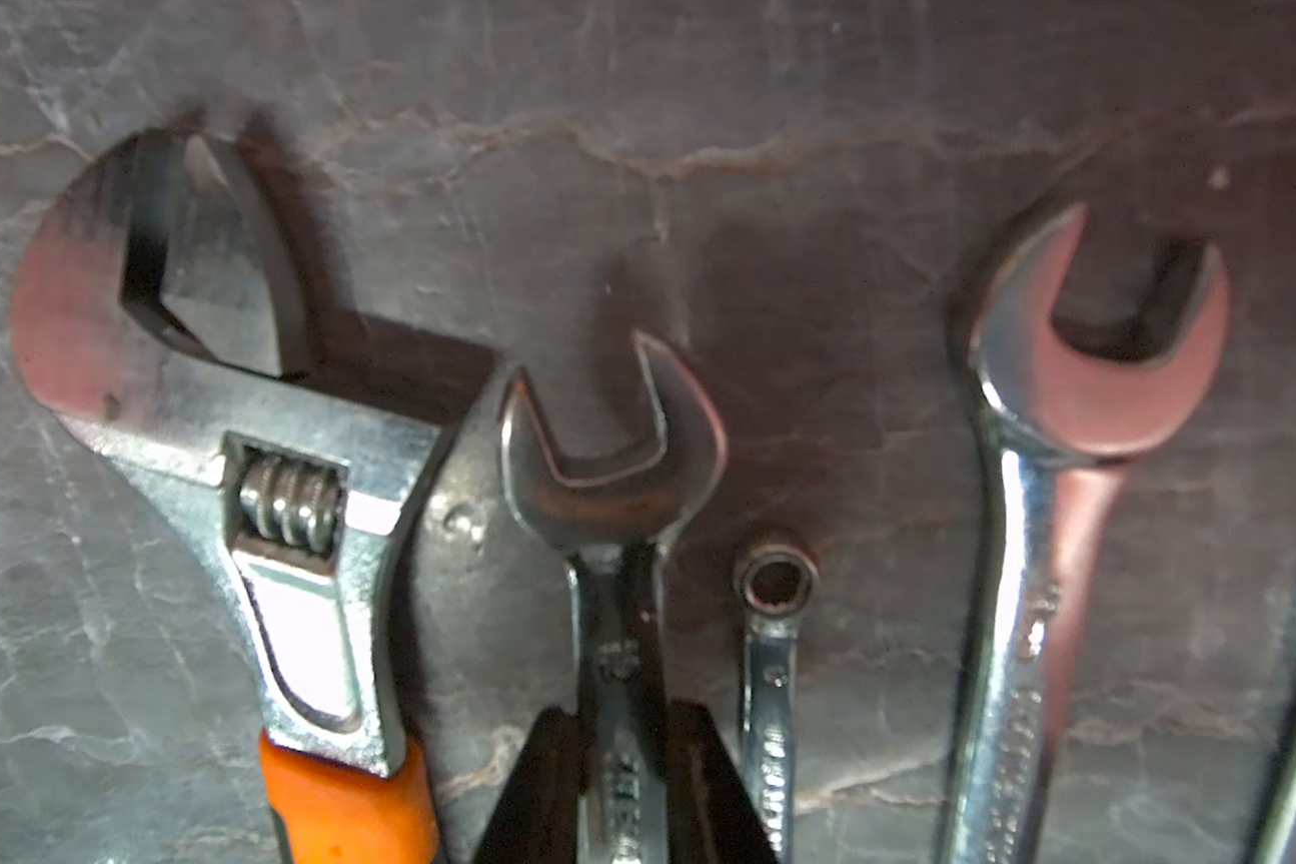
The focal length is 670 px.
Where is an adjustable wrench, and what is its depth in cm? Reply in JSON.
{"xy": [162, 339], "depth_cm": 8.7}
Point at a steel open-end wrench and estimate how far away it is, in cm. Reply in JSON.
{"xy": [1077, 414], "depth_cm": 9.0}
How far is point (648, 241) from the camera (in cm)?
9.3
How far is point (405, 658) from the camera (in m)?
0.110
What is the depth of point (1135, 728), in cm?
10.7
